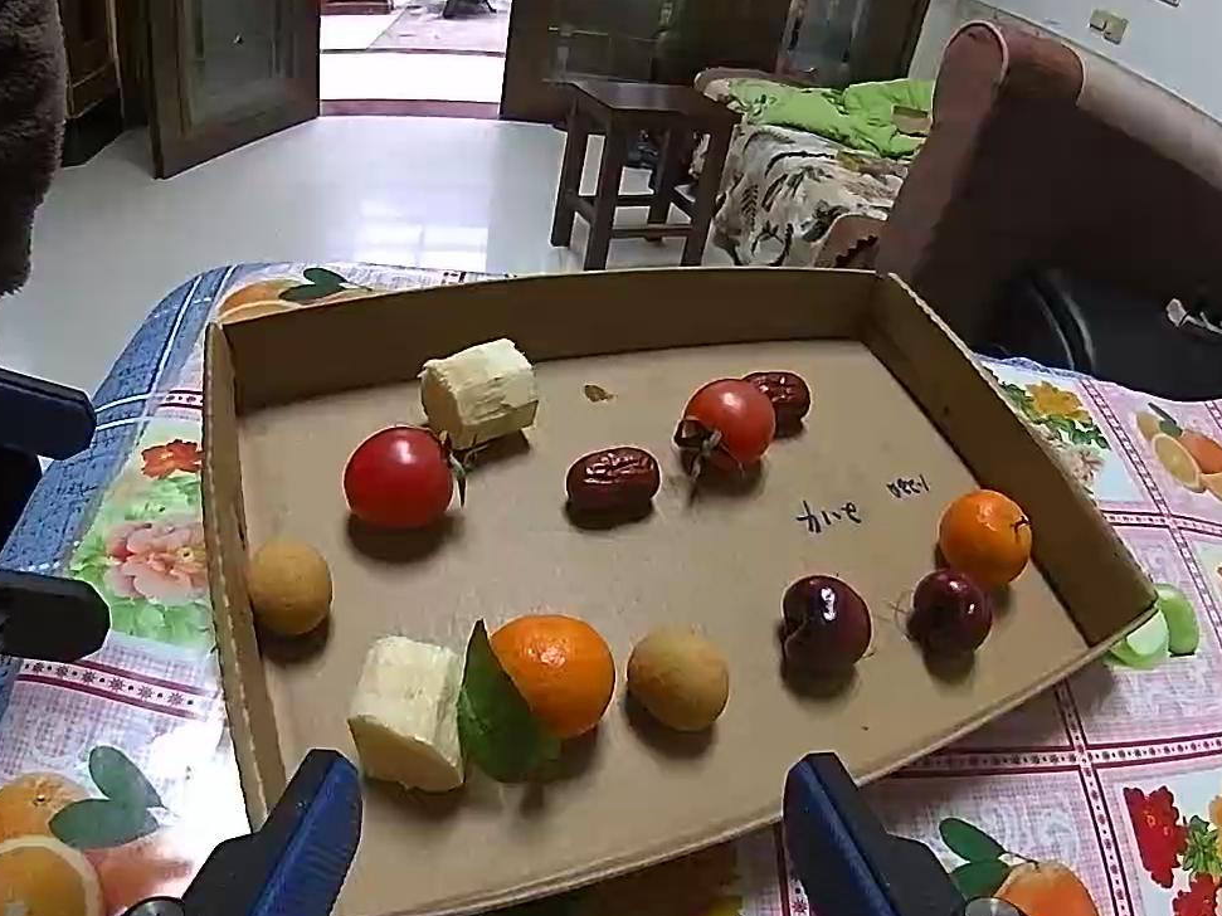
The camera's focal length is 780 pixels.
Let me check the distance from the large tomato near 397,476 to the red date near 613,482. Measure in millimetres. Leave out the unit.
68
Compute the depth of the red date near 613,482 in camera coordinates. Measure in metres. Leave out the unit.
0.244
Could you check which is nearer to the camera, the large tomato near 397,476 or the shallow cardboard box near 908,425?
large tomato
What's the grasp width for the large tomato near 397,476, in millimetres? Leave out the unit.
33
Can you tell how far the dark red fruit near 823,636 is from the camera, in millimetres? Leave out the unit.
216
